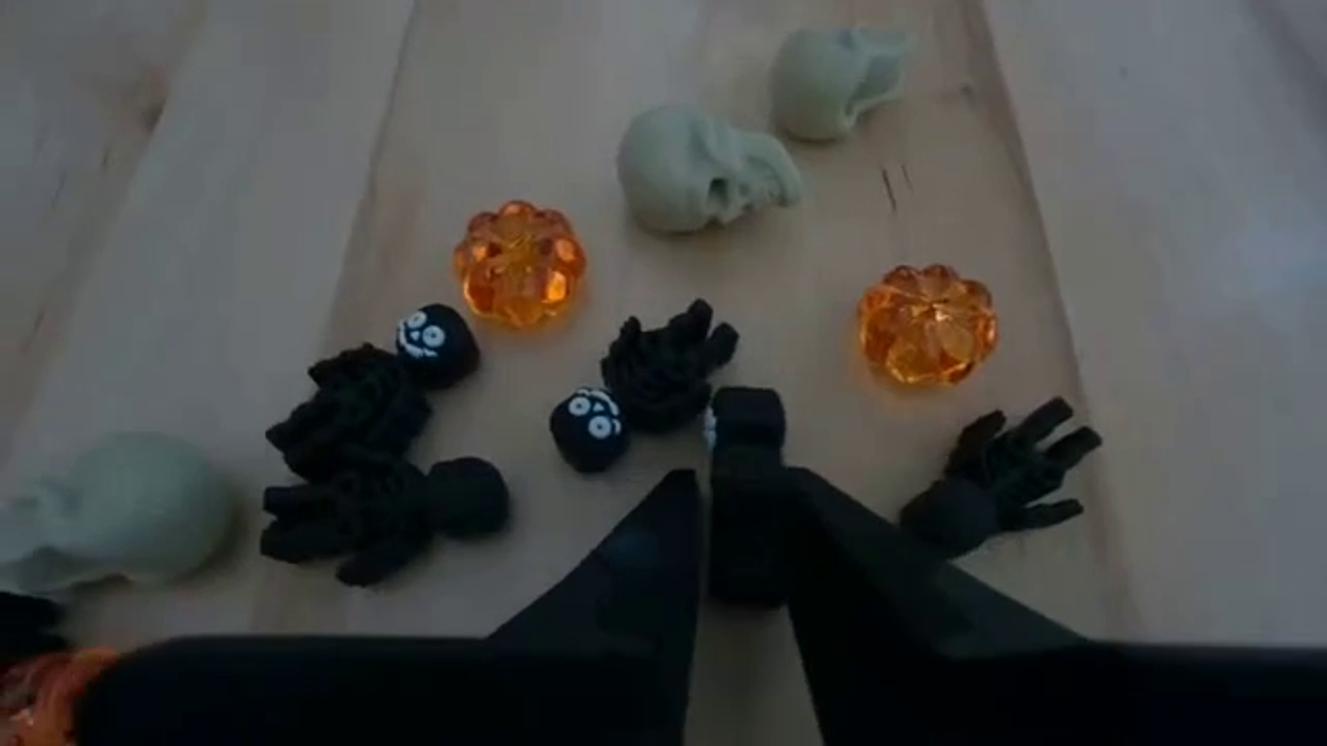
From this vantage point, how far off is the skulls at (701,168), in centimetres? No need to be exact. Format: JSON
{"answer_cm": 12}
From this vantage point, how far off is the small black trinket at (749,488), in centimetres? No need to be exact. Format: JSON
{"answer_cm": 10}
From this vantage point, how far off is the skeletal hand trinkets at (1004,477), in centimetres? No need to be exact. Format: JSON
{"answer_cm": 11}
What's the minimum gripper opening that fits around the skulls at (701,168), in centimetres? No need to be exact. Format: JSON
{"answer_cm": 2}
